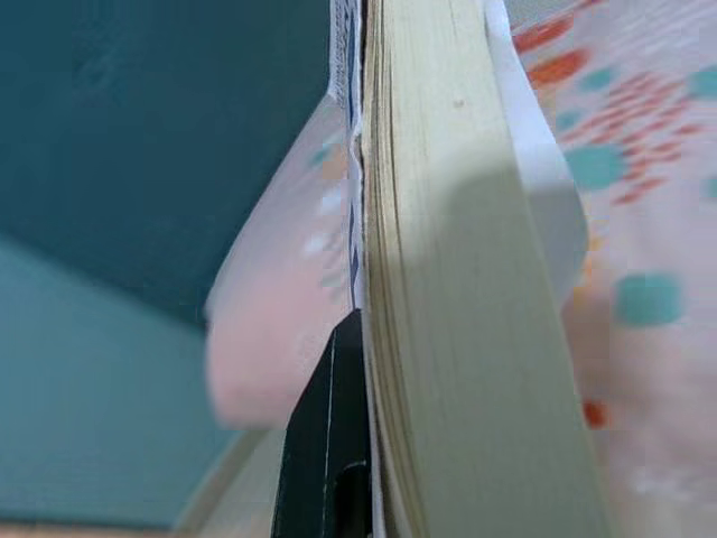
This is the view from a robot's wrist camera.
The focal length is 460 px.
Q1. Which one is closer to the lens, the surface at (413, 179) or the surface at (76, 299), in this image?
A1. The surface at (413, 179).

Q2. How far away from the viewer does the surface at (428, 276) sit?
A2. 7.0 centimetres.

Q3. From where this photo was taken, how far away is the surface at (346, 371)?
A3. 7.8 centimetres.

